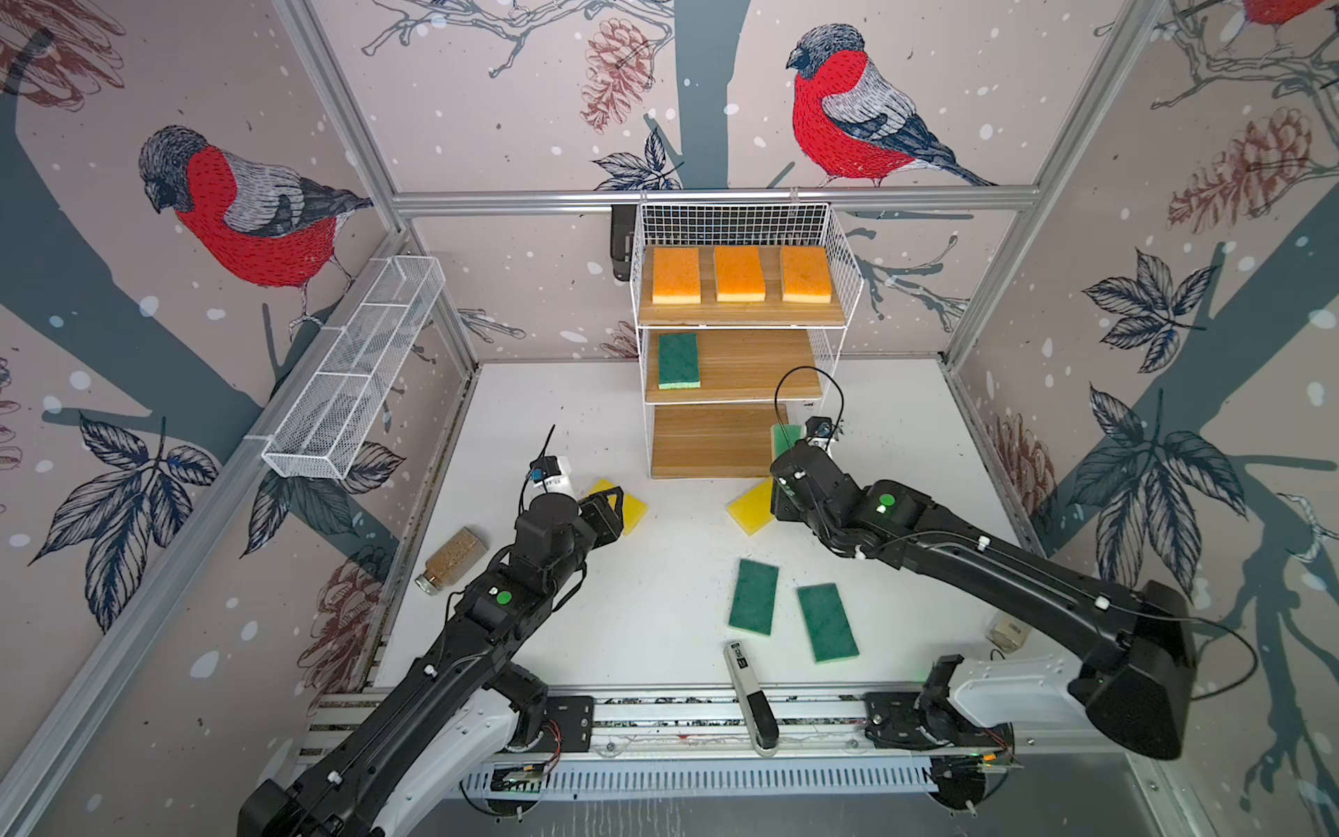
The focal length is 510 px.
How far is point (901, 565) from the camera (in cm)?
53.7
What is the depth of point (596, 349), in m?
1.258
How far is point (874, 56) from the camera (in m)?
0.804
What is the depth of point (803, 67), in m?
0.817
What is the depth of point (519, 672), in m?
0.681
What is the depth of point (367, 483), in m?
0.897
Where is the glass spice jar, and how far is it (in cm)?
(460, 553), 87.8 cm
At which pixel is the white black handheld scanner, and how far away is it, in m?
(763, 729), 0.693 m
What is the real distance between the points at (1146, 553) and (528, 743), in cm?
90.9
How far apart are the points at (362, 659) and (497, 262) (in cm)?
77.9
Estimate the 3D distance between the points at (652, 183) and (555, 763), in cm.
96.4
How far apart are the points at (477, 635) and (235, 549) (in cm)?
39.3
